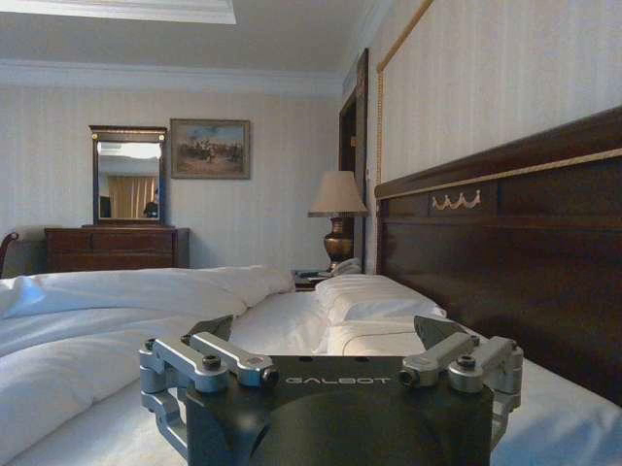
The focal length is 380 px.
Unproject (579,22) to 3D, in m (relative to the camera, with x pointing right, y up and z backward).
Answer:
(0.605, 0.476, -0.834)

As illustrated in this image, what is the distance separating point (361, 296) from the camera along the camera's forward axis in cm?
149.5

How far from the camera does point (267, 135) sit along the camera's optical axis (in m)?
3.915

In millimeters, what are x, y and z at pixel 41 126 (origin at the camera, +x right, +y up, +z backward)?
(-2624, 1100, -3731)

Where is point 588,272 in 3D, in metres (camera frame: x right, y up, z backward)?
(0.567, -0.070, -0.758)

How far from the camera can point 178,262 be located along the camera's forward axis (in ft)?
11.374

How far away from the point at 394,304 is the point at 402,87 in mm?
1218

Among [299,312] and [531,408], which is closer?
[531,408]

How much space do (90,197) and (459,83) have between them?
11.960 ft

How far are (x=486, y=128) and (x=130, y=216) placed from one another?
3.530 m

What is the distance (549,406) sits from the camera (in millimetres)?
587

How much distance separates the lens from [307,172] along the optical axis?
3964 mm

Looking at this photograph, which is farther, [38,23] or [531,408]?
[38,23]

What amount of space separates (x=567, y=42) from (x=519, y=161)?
11.06 inches

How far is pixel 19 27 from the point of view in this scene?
2995 millimetres

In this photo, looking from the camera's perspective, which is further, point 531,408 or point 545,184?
point 545,184

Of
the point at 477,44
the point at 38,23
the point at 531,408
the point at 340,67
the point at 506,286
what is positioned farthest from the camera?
the point at 340,67

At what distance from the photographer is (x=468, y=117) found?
131.3cm

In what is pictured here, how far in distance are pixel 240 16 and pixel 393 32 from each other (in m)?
1.261

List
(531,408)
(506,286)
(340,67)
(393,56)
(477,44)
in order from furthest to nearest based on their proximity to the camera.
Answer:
(340,67) → (393,56) → (477,44) → (506,286) → (531,408)

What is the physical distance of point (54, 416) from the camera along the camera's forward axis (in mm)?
690

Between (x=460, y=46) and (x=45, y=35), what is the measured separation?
3379 mm

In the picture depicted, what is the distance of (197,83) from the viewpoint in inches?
150.80
